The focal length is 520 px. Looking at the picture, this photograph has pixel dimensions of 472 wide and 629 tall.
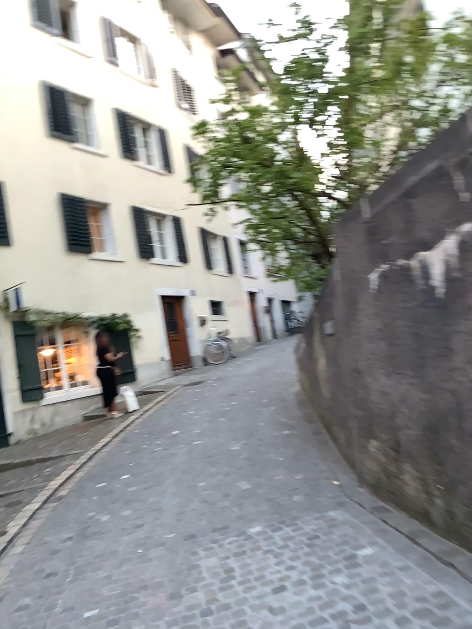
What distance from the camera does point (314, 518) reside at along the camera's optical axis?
3.72m

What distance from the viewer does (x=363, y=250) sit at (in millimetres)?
3938

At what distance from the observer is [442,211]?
289 cm

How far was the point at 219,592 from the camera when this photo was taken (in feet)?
9.66

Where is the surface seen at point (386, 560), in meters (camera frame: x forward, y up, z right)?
(2.93, -1.41, 0.85)

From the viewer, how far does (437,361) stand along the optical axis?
3.02 meters

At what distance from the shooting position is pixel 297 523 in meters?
3.69

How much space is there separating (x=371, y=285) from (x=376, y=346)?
453mm

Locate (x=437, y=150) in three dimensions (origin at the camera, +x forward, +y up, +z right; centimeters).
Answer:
(293, 88, 114)

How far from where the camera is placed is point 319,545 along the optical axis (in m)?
3.28

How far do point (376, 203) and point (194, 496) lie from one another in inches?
118

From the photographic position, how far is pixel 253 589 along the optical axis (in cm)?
289

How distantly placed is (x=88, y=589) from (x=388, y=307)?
2.67 metres

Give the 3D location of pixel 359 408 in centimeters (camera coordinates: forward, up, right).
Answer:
(421, -81, 100)

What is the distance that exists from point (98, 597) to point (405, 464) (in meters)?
2.08

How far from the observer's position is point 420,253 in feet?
10.3
